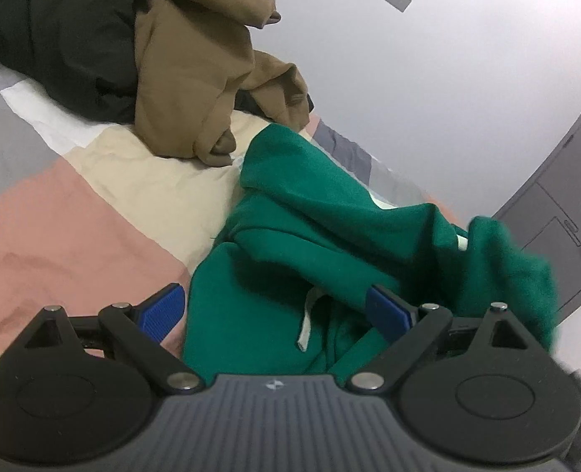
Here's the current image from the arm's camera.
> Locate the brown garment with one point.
(202, 78)
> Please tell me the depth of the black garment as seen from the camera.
240 mm
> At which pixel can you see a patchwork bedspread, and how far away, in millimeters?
(47, 225), 212 mm
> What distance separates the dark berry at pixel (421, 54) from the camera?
I can't spot any dark berry.
